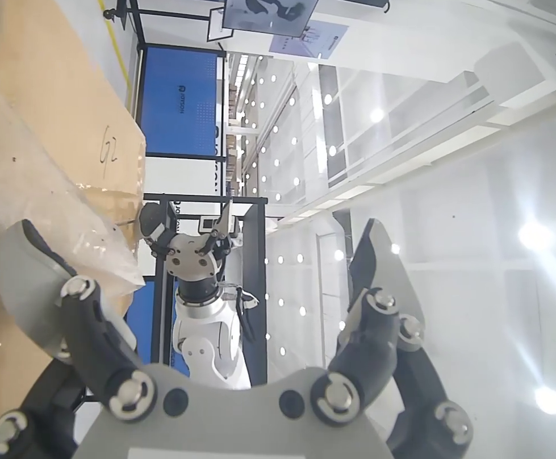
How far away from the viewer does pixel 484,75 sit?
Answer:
393 cm.
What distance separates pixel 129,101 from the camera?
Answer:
280 cm.
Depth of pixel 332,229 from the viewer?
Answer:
623 cm.
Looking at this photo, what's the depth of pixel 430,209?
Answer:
510 cm.
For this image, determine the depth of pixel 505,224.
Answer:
450 cm.
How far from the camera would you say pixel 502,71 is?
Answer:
379 cm.
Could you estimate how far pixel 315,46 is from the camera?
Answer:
340 cm.
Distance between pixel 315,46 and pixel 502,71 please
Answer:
260 cm.
